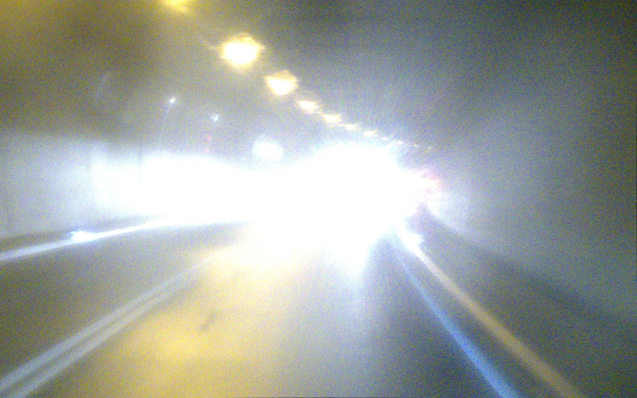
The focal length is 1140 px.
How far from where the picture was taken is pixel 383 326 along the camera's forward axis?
11840 mm

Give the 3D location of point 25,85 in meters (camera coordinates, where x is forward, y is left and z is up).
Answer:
(25.68, 6.58, 2.46)

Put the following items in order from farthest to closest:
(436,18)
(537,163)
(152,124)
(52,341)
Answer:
1. (152,124)
2. (436,18)
3. (537,163)
4. (52,341)

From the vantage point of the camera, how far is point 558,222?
15345 mm

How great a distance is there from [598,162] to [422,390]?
5427 millimetres

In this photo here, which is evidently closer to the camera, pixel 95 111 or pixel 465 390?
pixel 465 390

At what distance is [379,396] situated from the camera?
8.18 m

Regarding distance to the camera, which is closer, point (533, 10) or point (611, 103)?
point (611, 103)

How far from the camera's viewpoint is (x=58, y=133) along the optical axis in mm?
29063

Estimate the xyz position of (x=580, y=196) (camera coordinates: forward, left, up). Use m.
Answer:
(13.89, -3.23, -0.01)

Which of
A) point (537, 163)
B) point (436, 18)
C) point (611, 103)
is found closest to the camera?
point (611, 103)

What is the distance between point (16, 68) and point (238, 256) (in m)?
6.99

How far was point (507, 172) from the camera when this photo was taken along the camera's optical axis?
20.7m

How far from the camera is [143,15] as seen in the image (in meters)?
24.1

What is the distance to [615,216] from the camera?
11870 mm

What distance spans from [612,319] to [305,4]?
1370 cm

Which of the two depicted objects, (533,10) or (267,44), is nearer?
(533,10)

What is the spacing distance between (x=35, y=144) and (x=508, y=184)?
1228 cm

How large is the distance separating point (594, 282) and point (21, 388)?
21.9 ft

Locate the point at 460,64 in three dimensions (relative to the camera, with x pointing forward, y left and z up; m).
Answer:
(26.07, -3.30, 2.97)

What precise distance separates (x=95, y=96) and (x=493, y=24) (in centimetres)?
1555

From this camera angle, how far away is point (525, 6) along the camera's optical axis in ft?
53.0

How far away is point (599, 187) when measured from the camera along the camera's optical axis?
1276 centimetres
